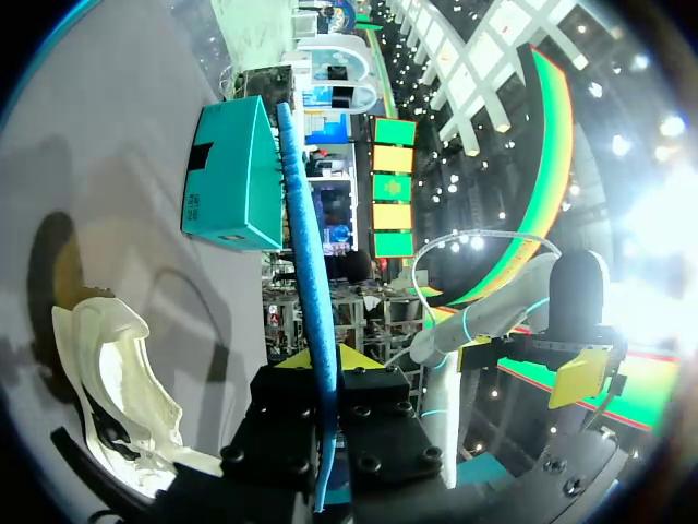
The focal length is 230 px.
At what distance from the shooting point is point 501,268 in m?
4.197

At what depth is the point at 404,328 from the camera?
242.8 cm

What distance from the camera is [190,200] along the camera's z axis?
36.1 centimetres

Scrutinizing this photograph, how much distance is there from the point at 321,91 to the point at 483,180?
455.0cm

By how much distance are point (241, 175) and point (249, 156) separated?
4.0 cm

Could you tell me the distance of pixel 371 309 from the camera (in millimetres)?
2710

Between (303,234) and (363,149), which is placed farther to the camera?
(363,149)

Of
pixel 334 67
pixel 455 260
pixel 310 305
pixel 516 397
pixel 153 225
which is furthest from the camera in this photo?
pixel 455 260

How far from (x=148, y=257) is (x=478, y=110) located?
21.592ft

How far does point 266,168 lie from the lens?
735mm

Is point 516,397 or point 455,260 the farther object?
point 455,260

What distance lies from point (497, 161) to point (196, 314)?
225.30 inches

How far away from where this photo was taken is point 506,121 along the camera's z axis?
129.97 inches

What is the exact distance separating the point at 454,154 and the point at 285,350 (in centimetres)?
625.9

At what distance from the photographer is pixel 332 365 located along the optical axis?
2.62 inches

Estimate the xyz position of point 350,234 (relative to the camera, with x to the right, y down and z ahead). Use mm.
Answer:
(233, -718, 6055)

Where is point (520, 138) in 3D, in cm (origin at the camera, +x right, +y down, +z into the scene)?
(365.9, -252.1, 313.6)

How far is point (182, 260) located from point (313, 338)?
1.392ft

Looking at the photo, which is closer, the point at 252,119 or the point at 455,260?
the point at 252,119

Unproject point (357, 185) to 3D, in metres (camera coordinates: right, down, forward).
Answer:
(0.428, -2.121, 6.177)

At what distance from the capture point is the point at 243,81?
191.5 centimetres

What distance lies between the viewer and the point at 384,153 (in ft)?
20.056

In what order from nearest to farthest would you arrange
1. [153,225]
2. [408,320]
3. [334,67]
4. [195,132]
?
[153,225]
[195,132]
[408,320]
[334,67]
